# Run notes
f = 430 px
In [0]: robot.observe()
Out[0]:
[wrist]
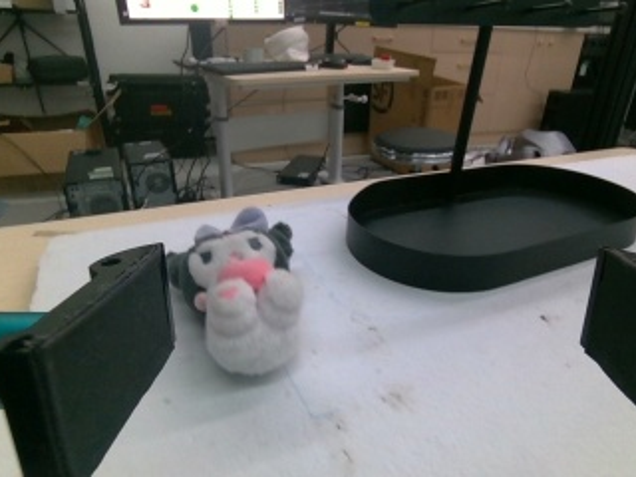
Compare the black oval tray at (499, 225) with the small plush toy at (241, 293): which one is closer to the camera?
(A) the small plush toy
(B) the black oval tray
A
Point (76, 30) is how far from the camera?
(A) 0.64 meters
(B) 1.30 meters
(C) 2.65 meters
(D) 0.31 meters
C
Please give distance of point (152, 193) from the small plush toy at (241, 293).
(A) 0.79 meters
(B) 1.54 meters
B
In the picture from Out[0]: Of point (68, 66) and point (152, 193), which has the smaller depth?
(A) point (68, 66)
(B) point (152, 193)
B
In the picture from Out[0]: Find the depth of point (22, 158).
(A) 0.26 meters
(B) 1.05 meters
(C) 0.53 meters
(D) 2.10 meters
D
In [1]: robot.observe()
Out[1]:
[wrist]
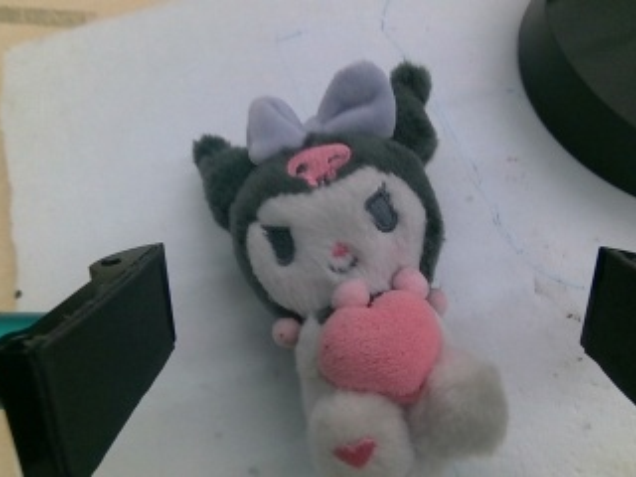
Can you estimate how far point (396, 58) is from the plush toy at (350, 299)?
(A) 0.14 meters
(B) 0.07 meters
A
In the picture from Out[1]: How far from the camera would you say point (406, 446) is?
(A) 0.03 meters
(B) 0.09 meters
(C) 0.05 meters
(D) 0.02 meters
B
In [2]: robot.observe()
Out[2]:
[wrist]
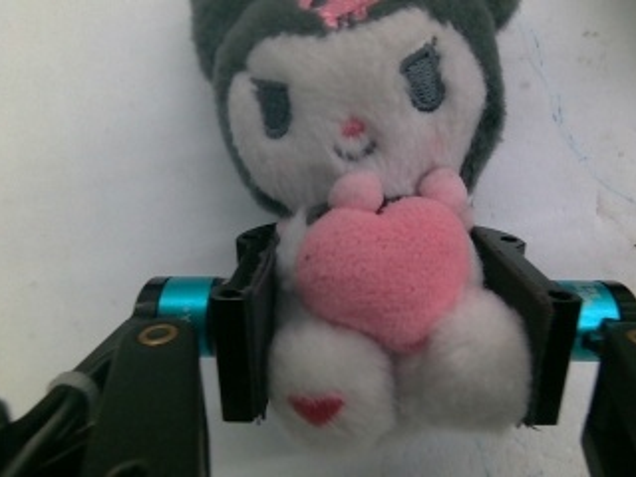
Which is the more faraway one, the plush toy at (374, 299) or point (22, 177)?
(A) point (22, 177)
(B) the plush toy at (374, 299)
A
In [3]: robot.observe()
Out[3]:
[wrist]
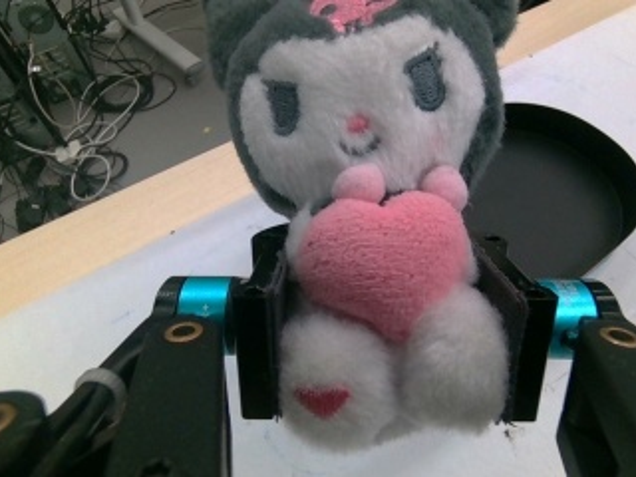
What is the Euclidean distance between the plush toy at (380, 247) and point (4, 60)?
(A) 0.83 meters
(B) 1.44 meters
B
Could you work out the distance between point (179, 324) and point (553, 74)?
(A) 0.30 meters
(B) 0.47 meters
B
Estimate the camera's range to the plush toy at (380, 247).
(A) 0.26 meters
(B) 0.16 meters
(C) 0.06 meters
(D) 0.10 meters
C
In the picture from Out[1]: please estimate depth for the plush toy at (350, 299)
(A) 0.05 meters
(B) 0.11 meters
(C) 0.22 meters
B
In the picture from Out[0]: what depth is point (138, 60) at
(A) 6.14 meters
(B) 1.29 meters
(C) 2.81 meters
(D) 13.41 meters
C
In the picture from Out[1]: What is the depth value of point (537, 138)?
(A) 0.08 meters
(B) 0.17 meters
B
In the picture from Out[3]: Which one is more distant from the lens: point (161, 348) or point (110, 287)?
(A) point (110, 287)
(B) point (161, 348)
A
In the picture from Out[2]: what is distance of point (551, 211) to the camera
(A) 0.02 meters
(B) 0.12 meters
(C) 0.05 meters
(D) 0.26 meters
B
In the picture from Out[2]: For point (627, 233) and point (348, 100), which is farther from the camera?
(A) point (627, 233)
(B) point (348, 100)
A
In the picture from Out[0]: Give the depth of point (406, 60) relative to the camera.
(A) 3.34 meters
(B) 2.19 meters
B
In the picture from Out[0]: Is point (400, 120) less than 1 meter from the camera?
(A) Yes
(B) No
B
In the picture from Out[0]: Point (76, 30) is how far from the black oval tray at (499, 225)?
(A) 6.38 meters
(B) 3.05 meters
B
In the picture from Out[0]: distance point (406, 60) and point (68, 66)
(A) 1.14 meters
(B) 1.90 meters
B
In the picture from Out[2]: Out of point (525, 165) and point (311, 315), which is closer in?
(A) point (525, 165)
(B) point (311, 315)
B
